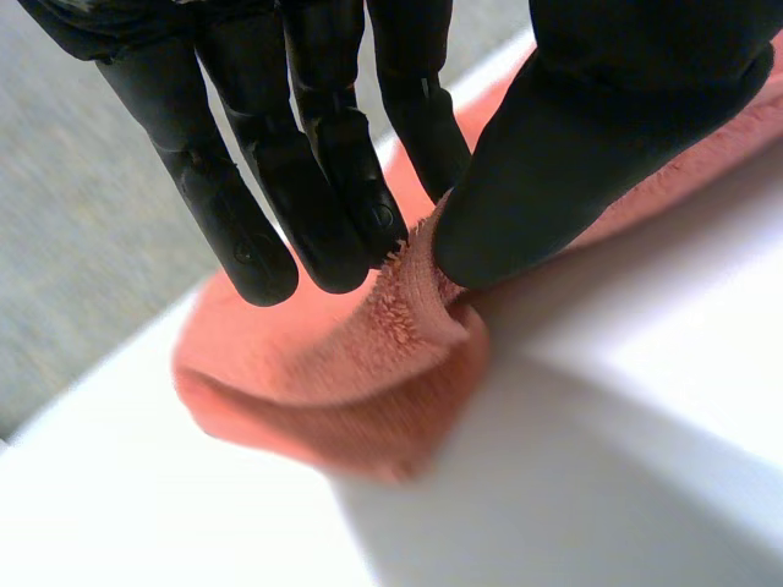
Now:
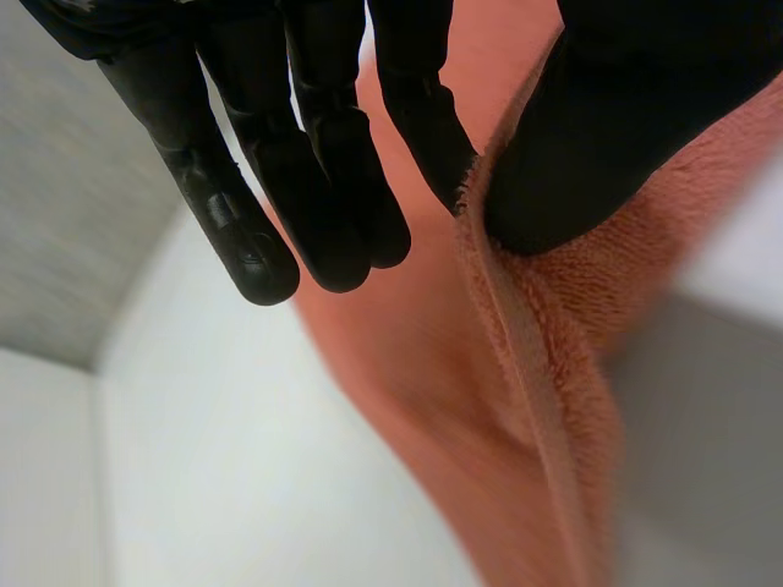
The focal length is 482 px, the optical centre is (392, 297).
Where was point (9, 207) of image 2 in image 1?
[7, 263]
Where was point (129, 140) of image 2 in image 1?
[146, 235]
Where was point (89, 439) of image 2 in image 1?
out of view
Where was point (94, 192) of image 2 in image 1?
[93, 272]
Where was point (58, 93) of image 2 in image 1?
[100, 181]
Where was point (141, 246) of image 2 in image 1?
[116, 334]
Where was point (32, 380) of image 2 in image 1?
out of view
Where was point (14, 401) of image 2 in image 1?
out of view
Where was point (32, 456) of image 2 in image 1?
out of view
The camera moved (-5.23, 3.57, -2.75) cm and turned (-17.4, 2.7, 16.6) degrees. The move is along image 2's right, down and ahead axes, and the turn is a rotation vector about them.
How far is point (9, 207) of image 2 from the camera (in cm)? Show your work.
Same point in image 1: (7, 263)
Lens distortion: small
Corrected for the turn = (7, 263) rotated by (17.4, -2.7, -16.6) degrees = (-60, 234)
Parallax in x = -60 − 9 = -69 px
Pixels from centre = -60 − 392 = -452 px
Depth = (focal length × move right − pixels from centre × move ahead) / parallax = (482 × (-5.23) − (-452) × (-2.75)) / (-69) = (-2520.86 − 1243) / (-69) = -3763.86 / (-69) = 54.5 cm
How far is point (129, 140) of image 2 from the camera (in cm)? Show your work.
Same point in image 1: (146, 235)
Lens distortion: small
Corrected for the turn = (146, 235) rotated by (17.4, -2.7, -16.6) degrees = (69, 161)
Parallax in x = 69 − 129 = -60 px
Pixels from centre = 69 − 392 = -323 px
Depth = (focal length × move right − pixels from centre × move ahead) / parallax = (482 × (-5.23) − (-323) × (-2.75)) / (-60) = (-2520.86 − 888.25) / (-60) = -3409.11 / (-60) = 56.8 cm
